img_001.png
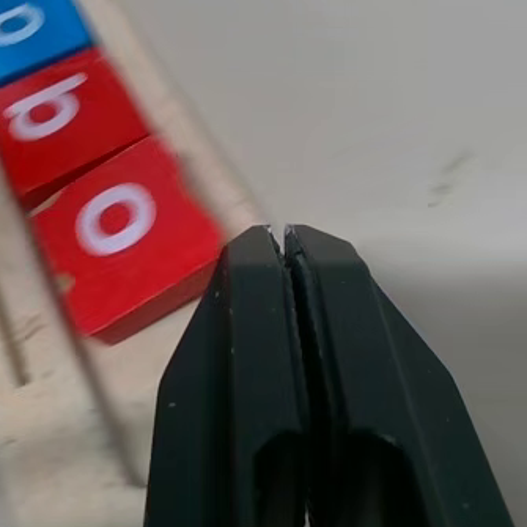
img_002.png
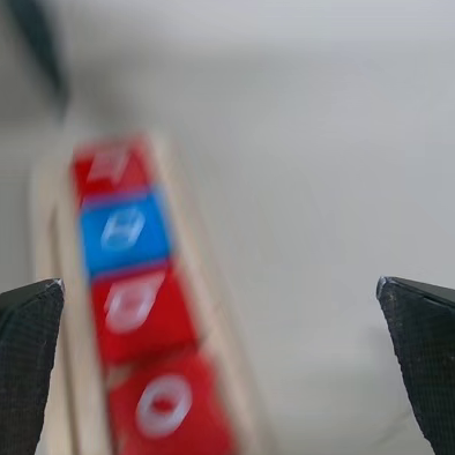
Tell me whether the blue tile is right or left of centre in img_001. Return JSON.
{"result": "left"}
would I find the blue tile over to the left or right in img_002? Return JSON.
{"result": "left"}
